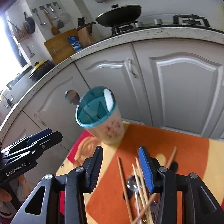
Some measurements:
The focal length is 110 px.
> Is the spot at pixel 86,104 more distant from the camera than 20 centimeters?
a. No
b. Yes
b
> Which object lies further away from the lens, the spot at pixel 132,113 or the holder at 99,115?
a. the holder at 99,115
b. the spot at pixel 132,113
b
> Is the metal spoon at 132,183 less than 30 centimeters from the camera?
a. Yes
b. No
a
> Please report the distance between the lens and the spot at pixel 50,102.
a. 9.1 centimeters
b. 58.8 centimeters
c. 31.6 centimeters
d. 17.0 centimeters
b
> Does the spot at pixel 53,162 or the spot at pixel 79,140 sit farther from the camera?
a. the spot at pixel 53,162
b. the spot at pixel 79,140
a
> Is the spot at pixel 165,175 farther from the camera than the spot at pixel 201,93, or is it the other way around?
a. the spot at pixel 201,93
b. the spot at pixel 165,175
a
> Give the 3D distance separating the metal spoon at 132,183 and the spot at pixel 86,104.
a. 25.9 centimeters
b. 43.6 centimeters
a
